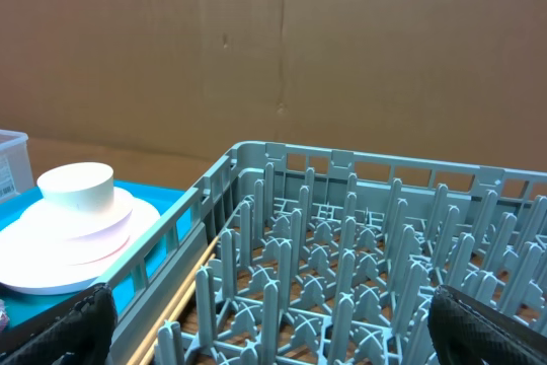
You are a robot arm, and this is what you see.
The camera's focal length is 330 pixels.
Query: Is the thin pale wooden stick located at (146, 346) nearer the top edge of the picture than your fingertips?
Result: No.
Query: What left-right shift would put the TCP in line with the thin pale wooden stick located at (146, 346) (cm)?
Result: 9.7 centimetres to the left, approximately.
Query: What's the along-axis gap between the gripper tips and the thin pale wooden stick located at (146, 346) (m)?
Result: The thin pale wooden stick located at (146, 346): 0.104 metres.
